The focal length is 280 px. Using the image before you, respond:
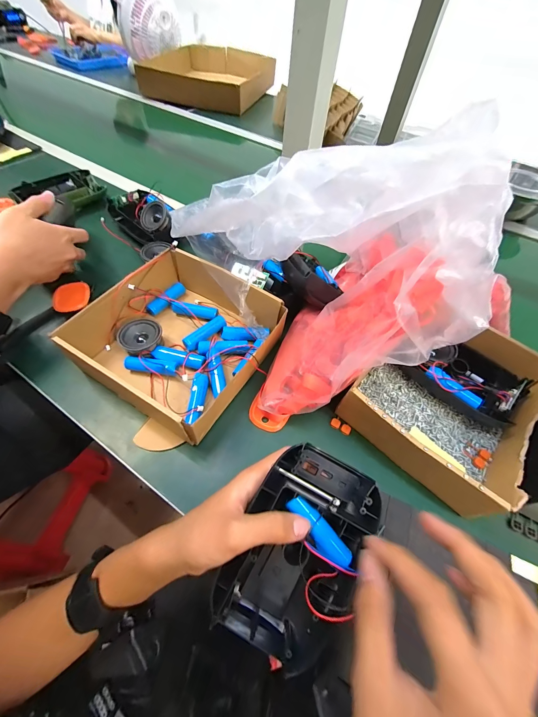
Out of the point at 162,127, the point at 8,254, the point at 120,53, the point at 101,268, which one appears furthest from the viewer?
the point at 120,53

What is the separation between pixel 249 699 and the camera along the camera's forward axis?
12.78 inches

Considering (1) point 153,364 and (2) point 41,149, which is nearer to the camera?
(1) point 153,364

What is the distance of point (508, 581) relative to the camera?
169 mm

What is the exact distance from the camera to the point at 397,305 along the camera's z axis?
0.22m

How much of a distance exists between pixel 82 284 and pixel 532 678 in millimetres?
588

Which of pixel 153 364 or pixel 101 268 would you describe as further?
pixel 101 268

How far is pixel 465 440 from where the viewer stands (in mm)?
346

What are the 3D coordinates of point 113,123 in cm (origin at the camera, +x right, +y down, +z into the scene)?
(-102.8, -156.0, 188.5)

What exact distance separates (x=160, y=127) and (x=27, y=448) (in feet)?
4.11

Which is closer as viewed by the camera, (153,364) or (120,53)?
(153,364)

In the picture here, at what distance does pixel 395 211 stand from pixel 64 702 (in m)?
0.52

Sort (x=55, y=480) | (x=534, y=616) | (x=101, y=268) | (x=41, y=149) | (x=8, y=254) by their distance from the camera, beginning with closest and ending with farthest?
(x=534, y=616)
(x=8, y=254)
(x=101, y=268)
(x=41, y=149)
(x=55, y=480)

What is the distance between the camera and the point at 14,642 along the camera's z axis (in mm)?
254

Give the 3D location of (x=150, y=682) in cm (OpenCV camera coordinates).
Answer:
(-14.2, 39.0, 34.2)

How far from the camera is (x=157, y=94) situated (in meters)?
1.01

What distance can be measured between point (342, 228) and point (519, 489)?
29.5 centimetres

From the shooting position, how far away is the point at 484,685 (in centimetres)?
13.7

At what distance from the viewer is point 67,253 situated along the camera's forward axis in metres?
0.40

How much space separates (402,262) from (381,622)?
9.95 inches

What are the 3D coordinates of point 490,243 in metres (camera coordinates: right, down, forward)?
(0.129, -0.067, 0.165)

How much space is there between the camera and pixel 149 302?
0.41 meters

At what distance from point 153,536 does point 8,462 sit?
445mm
